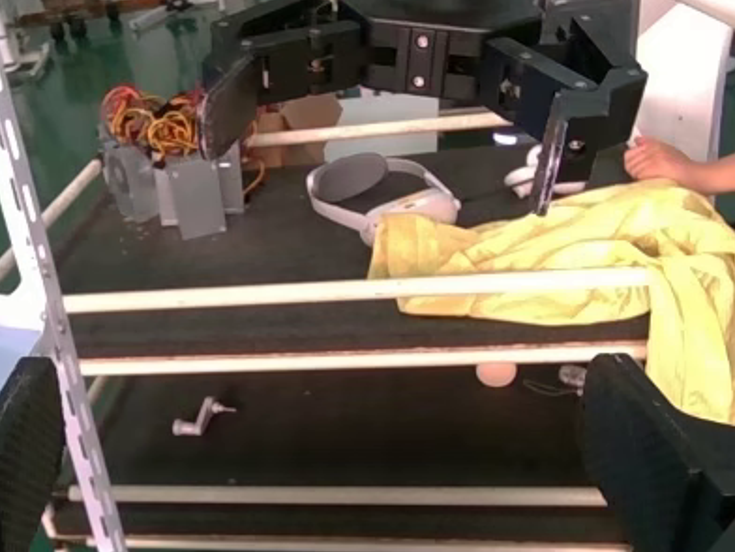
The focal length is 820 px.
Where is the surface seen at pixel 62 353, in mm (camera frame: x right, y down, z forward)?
(-261, 66, 670)

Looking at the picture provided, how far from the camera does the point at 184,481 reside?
1.40 metres

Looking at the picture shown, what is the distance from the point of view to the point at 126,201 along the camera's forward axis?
1570 mm

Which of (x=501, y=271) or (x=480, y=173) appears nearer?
(x=501, y=271)

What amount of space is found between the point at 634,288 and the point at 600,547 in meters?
0.46

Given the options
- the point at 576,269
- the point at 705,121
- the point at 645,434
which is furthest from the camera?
the point at 705,121

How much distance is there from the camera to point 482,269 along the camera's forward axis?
1.19 m

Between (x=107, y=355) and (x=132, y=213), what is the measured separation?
469 mm

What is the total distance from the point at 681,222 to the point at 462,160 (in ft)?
1.78

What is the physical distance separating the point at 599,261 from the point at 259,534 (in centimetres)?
67.7

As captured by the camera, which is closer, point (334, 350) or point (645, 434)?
point (645, 434)

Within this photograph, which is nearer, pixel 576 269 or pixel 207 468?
pixel 576 269

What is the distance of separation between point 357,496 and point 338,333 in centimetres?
35.2

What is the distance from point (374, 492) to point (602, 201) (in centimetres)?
58.2

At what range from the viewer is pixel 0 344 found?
63.5cm

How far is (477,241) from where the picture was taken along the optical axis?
4.099 ft

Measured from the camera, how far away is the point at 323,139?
5.633ft

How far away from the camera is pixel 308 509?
1353mm

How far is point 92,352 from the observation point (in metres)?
1.18

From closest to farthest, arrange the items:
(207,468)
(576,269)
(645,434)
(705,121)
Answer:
(645,434) < (576,269) < (207,468) < (705,121)

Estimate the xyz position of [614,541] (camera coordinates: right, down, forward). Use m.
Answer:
(0.385, 0.420, 1.308)

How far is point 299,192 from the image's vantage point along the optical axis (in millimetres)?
1602

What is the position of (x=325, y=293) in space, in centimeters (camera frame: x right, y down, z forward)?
(-6.4, 2.7, 117.3)
